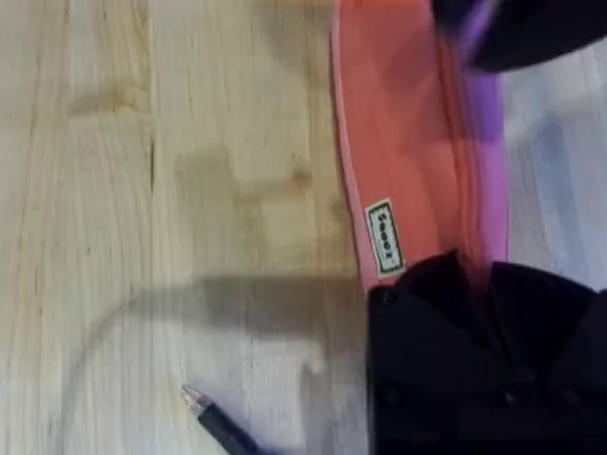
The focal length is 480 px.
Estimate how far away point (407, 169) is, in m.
0.21
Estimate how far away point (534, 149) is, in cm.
29.9
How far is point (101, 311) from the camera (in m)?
0.26
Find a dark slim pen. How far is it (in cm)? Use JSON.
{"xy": [238, 445], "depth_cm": 24.0}
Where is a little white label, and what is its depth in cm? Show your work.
Location: (378, 211)
Opposite edges: (377, 202), (392, 274)
Size in pixels = sqrt((392 - 377)^2 + (274 - 202)^2) = 74 px
Actual size ≈ 3.4 cm
Distance from the camera = focal length * actual size / size in pixels = 480 * 3.4 / 74 = 22.1 cm
